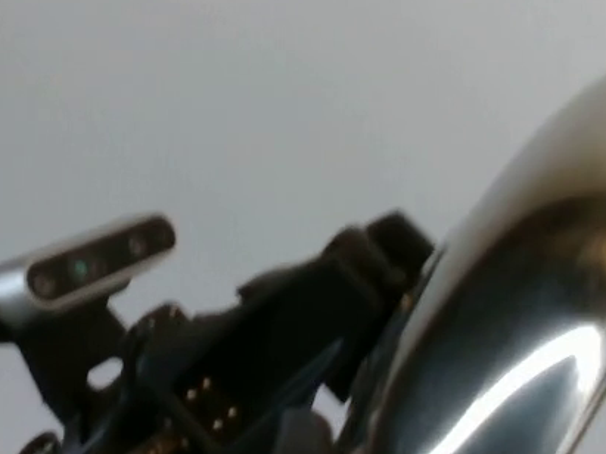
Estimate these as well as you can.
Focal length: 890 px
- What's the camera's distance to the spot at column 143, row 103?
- around 674 millimeters
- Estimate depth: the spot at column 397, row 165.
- around 604 millimeters
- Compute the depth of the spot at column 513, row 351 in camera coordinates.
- around 137 millimeters
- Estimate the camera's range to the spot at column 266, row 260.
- around 667 millimeters
